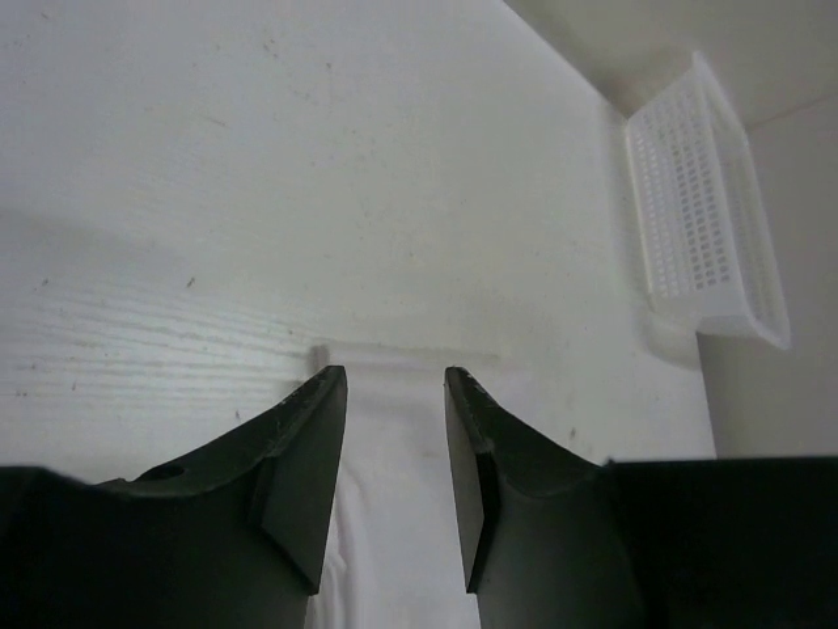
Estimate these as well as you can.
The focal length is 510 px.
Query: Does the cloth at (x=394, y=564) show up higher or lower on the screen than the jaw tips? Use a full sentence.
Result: The cloth at (x=394, y=564) is lower in the frame.
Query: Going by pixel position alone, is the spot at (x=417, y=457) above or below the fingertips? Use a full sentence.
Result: In the shot, the spot at (x=417, y=457) is below the fingertips.
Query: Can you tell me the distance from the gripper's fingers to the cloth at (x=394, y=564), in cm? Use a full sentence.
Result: The separation between the fingertips and the cloth at (x=394, y=564) measures 17.3 cm.
